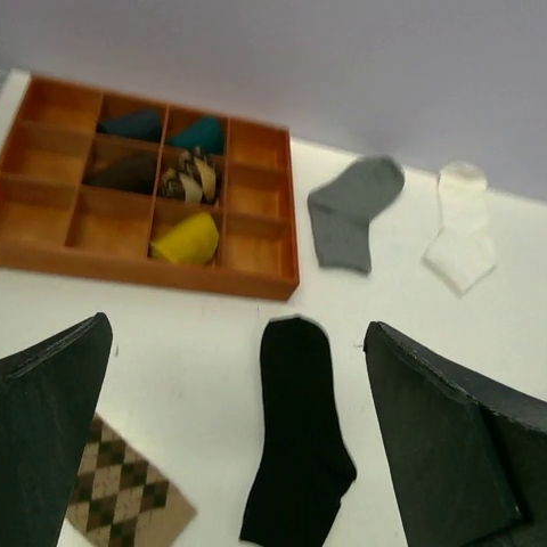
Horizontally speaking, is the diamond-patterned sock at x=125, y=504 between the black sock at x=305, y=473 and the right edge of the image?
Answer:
no
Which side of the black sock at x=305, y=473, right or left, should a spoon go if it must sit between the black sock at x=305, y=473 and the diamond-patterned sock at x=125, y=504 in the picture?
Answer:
left
